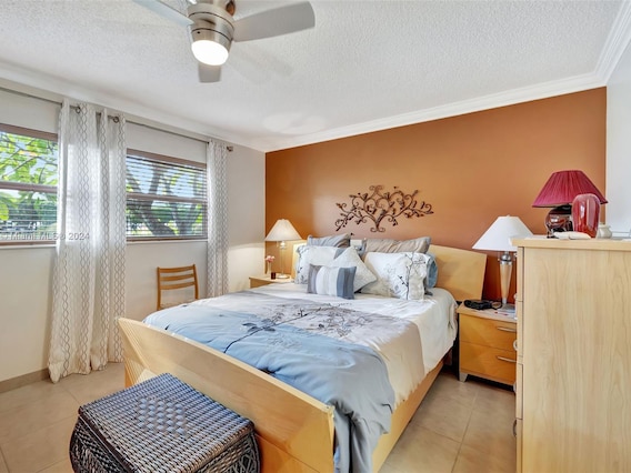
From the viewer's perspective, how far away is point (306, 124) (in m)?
3.54

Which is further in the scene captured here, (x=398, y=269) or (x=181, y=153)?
(x=181, y=153)

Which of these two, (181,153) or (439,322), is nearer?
(439,322)

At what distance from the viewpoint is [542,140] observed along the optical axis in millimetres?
2675

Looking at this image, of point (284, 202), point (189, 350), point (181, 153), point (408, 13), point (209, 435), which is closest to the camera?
point (209, 435)

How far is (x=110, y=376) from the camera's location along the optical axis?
8.32 feet

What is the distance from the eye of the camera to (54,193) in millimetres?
2487

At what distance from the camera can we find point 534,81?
101 inches

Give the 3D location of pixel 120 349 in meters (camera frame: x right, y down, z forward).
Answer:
(-1.85, 1.07, 2.83)

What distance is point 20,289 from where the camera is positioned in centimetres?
231

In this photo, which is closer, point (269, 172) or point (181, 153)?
point (181, 153)

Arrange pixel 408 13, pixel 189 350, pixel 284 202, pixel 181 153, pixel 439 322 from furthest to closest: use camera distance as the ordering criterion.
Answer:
pixel 284 202 > pixel 181 153 > pixel 439 322 > pixel 408 13 > pixel 189 350

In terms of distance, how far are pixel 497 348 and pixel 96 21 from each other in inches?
136

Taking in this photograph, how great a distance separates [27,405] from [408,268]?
2.99 metres

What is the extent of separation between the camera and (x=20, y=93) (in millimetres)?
2302

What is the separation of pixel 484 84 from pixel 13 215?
391 cm

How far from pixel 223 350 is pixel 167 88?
89.7 inches

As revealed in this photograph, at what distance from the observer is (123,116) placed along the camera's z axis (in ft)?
9.33

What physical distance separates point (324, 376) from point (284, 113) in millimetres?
2707

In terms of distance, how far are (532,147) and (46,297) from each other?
4271 mm

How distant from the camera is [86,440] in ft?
3.93

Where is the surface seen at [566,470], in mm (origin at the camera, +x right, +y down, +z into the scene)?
(960, 900, 1227)

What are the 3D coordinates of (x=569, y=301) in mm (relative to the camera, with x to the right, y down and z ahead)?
(966, 248, 1219)
